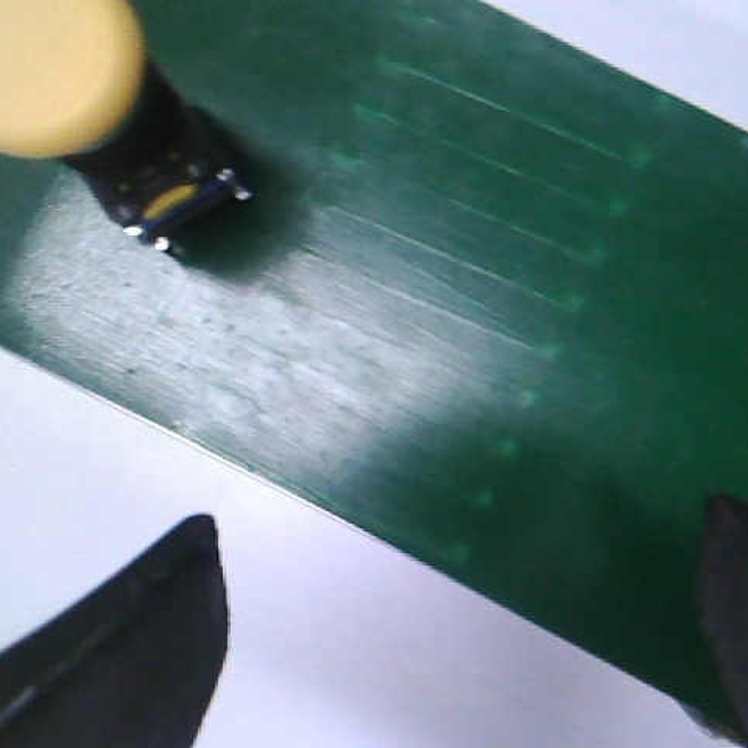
Measured along the approach axis, the fingertips are short of the yellow button @ 52,69 by five centimetres.
The horizontal offset in the image from the tool tip to the yellow button @ 52,69 is seven centimetres to the left.
The gripper-frame vertical offset from the gripper line to the yellow button @ 52,69 comes out to seven centimetres up.
